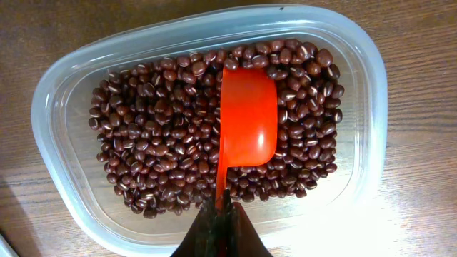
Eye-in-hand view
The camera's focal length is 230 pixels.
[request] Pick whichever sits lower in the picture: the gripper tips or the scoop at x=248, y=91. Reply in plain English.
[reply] The gripper tips are lower in the picture.
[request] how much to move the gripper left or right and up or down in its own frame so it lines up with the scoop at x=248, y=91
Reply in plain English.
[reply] Aligning the claw with the scoop at x=248, y=91 in the gripper frame takes 11mm to the right and 39mm up.
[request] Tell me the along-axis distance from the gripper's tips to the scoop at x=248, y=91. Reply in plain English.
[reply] The along-axis distance from the fingertips to the scoop at x=248, y=91 works out to 41mm.
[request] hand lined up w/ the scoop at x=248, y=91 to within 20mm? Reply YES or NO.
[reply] NO
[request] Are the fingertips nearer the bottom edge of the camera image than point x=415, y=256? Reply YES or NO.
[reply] NO.
